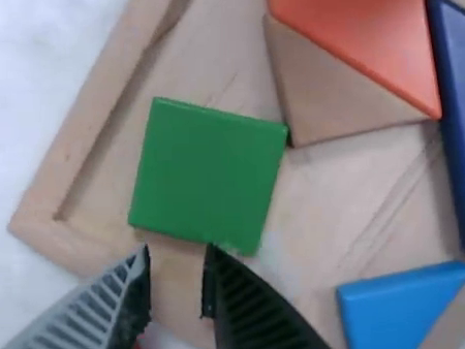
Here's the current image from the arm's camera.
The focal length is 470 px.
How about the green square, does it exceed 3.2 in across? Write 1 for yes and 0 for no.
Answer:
0
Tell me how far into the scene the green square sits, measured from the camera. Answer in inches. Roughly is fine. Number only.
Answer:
5
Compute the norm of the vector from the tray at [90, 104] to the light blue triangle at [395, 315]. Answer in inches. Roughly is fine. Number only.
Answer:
4
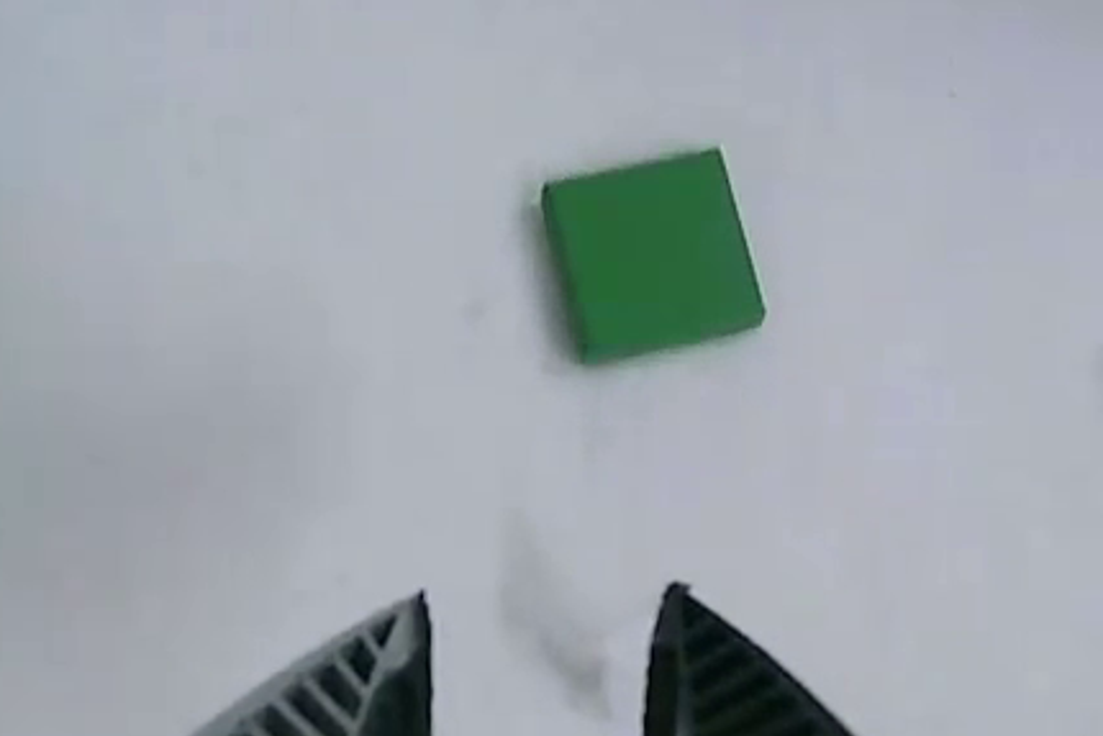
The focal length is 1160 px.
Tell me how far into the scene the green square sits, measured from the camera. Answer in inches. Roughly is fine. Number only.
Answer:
9
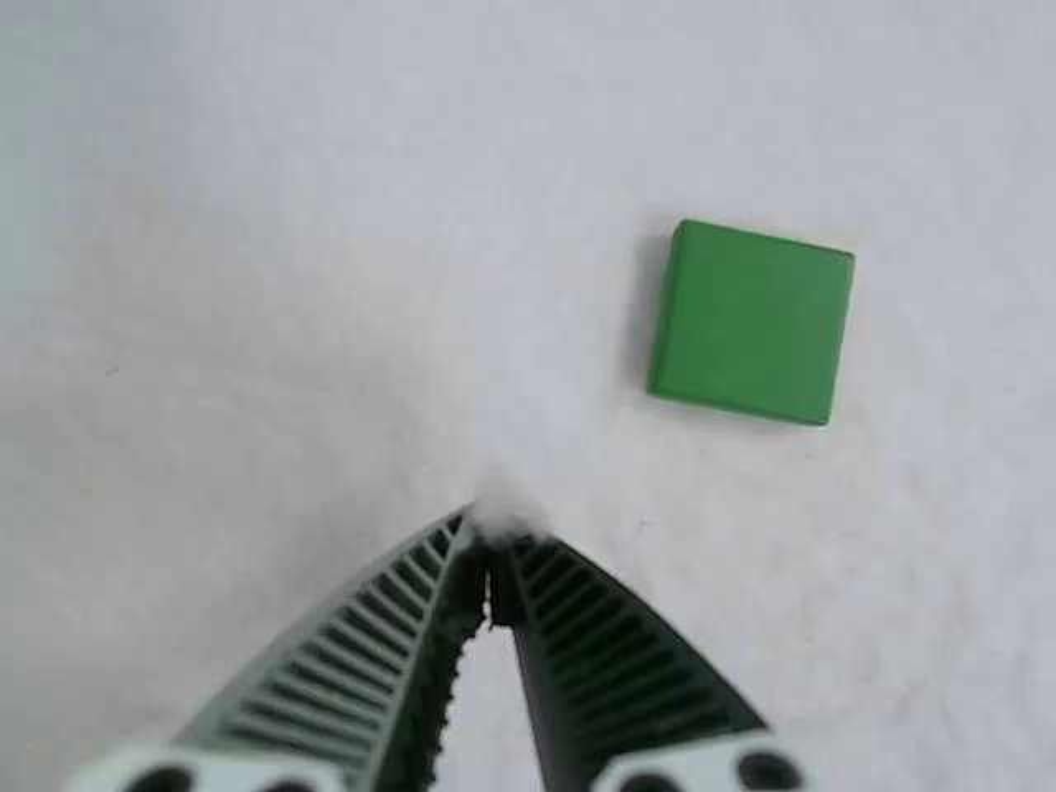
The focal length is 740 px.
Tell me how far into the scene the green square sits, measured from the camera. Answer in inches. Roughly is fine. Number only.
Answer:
6
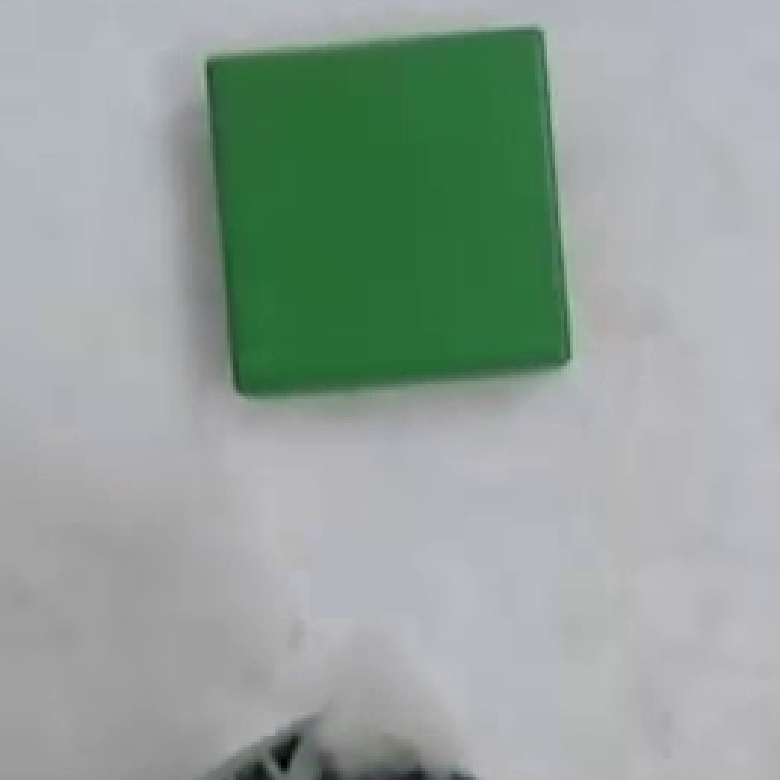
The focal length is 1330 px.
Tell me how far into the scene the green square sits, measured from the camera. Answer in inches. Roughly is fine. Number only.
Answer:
5
